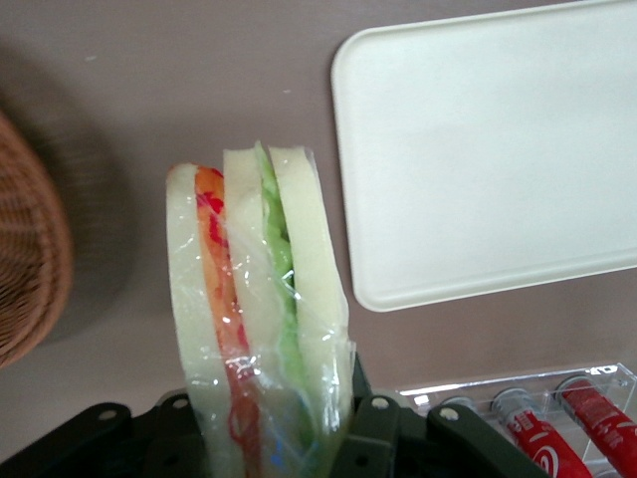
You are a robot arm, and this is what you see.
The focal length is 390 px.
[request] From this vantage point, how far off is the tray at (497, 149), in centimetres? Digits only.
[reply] 36.1
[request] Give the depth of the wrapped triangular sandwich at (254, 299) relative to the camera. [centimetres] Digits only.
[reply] 11.7
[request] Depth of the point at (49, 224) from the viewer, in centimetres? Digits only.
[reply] 28.6
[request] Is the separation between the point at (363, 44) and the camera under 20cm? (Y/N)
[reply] N
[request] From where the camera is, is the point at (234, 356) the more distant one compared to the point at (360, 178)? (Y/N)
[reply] N
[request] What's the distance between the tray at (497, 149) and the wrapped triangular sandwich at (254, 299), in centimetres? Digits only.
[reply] 32.4
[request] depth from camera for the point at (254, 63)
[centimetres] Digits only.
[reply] 30.9
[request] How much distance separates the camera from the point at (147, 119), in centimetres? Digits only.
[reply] 31.7
